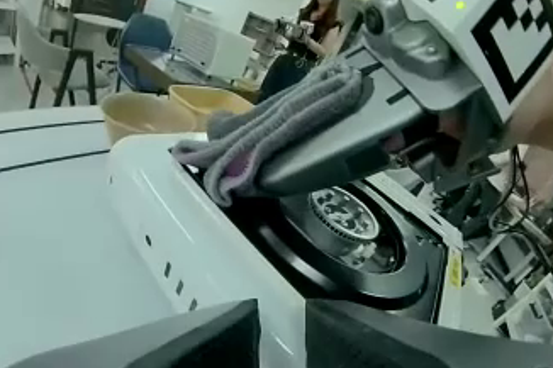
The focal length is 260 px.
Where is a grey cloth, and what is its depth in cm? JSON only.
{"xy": [243, 141], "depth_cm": 14.4}
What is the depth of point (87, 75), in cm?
111.8
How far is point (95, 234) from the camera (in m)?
0.192
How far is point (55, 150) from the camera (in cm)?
23.8
